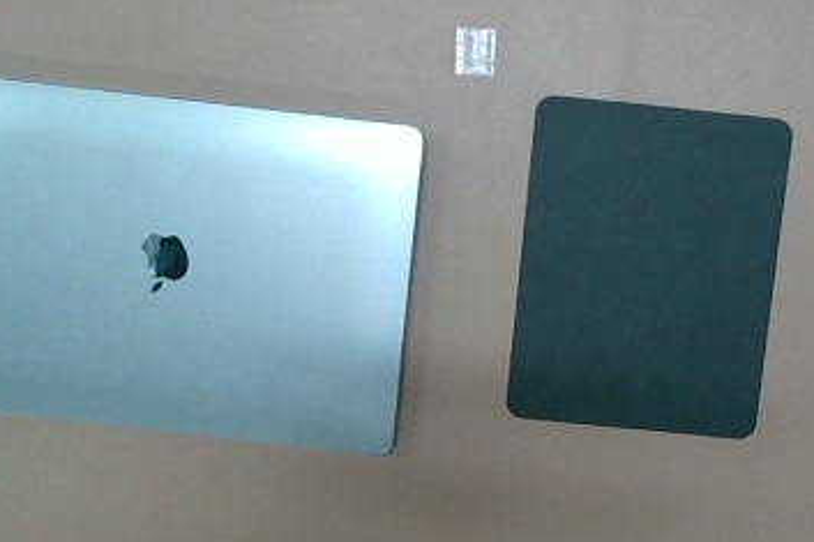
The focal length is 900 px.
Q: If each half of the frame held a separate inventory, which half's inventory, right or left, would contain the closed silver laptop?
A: Left
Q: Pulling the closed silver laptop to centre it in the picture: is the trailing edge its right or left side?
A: Left
